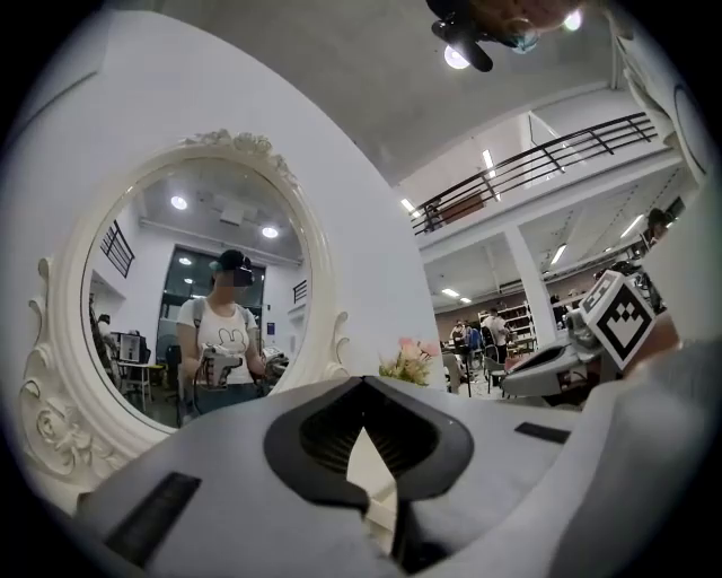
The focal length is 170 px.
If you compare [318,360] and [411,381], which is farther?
[411,381]

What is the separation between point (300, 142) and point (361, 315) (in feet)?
2.181

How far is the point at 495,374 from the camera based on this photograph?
2.586 metres

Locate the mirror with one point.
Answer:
(193, 317)

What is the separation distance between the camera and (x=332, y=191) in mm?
557

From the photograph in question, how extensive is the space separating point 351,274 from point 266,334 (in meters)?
0.283

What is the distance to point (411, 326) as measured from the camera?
2.306 ft

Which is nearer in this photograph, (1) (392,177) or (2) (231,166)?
(2) (231,166)

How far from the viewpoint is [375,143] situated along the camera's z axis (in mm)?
3424

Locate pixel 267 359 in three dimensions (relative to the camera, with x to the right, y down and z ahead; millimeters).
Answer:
(-182, 137, 290)

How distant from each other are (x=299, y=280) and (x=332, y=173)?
0.482 m

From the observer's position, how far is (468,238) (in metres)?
2.649

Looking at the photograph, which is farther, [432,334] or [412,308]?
[432,334]

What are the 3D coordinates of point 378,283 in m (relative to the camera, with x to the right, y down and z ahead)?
(0.057, -0.017, 0.602)

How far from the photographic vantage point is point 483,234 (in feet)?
8.062

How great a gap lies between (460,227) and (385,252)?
2.742 metres

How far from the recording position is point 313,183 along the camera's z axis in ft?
1.602

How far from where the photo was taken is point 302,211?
41.0 cm
